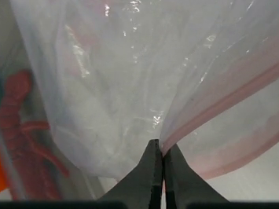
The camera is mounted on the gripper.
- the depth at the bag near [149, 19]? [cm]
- approximately 22.6 centimetres
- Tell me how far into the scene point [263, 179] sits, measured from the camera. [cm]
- approximately 18.4 centimetres
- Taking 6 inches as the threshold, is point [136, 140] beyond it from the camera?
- yep
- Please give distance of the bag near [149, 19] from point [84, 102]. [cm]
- approximately 11.6 centimetres
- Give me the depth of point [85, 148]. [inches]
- approximately 12.3 inches
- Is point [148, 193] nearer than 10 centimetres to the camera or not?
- yep
